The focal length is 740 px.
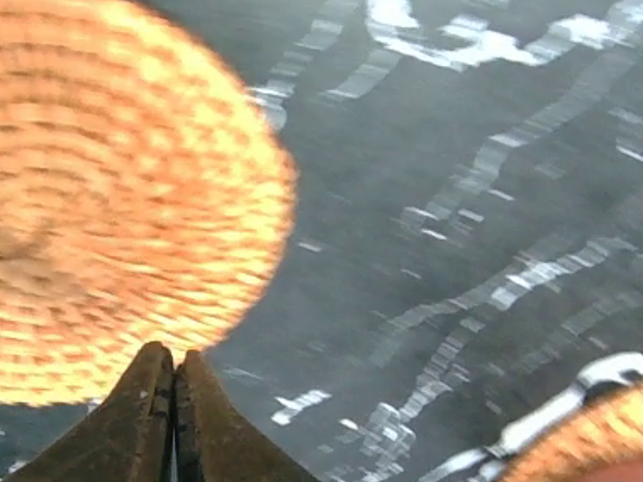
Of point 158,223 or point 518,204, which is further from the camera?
point 518,204

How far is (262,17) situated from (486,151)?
60 mm

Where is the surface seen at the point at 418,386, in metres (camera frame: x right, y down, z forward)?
(0.026, 0.040, 0.209)

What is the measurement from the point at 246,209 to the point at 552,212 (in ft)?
0.246

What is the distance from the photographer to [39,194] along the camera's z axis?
134 millimetres

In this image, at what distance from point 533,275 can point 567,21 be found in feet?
0.216

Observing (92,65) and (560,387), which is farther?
(560,387)

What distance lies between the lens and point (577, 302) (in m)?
0.206

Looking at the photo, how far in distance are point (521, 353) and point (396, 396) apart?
36 millimetres

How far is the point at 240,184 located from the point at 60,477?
8.1 cm

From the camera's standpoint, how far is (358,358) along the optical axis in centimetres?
19.5

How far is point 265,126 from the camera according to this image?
14.5 cm

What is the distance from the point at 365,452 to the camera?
0.726ft

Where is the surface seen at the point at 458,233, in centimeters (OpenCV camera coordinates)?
(3.1, -0.2, 17.8)

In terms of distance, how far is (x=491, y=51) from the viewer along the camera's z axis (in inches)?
5.98

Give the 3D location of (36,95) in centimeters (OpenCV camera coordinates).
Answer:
(-5.0, -2.6, 12.3)

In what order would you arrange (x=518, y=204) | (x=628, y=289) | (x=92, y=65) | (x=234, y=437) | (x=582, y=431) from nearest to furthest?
(x=234, y=437) < (x=92, y=65) < (x=518, y=204) < (x=628, y=289) < (x=582, y=431)

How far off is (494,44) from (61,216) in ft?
0.295

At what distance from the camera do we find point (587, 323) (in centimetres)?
21.3

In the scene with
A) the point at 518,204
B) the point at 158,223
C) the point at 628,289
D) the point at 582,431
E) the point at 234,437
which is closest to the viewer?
the point at 234,437

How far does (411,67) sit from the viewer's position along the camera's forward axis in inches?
5.83

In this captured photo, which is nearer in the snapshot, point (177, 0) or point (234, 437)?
point (234, 437)

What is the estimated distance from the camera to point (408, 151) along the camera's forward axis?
160 millimetres
